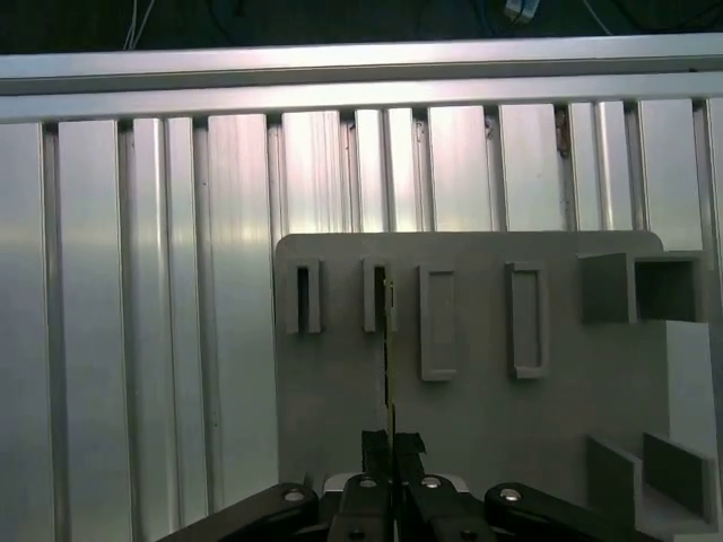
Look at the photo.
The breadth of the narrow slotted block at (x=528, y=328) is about 0.8 inches.
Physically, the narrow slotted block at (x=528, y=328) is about 2.3 inches in length.
